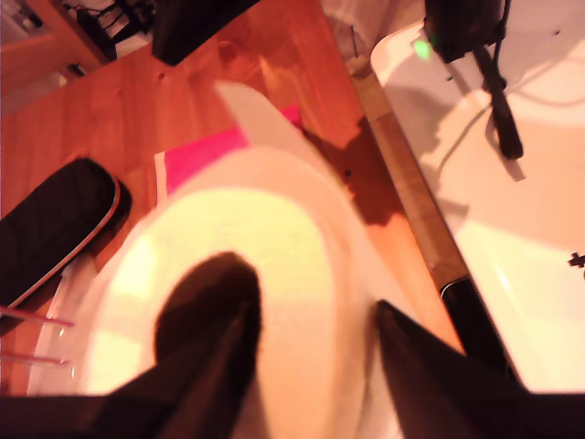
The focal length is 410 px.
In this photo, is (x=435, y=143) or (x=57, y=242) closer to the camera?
(x=435, y=143)

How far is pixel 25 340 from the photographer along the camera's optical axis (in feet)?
1.37

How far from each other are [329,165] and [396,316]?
0.913ft

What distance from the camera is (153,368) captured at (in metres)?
0.09

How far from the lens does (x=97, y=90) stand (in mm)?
555

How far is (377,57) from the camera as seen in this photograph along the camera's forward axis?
0.39 meters

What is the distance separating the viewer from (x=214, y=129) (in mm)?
453

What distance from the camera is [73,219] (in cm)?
40.8

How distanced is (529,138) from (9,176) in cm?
59.5

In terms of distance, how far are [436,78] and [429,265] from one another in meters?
0.17

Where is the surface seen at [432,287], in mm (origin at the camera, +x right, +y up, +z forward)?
(100, -47, 310)

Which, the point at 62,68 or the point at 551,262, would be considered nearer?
the point at 551,262

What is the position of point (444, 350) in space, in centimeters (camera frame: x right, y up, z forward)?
(3.4, -2.9, 9.6)

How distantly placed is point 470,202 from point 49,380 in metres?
0.40

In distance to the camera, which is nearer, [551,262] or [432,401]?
[432,401]

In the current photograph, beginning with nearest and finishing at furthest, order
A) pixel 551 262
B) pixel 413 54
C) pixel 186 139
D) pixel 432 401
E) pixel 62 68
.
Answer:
pixel 432 401, pixel 551 262, pixel 413 54, pixel 186 139, pixel 62 68

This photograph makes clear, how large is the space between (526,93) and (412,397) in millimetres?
309

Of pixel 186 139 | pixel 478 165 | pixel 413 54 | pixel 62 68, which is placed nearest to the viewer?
pixel 478 165

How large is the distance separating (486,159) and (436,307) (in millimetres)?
121

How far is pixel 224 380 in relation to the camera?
4.04 inches

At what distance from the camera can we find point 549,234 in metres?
0.28

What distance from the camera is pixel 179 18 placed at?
0.640 feet

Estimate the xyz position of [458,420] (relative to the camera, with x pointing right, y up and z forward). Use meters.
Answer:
(0.029, -0.036, 0.077)
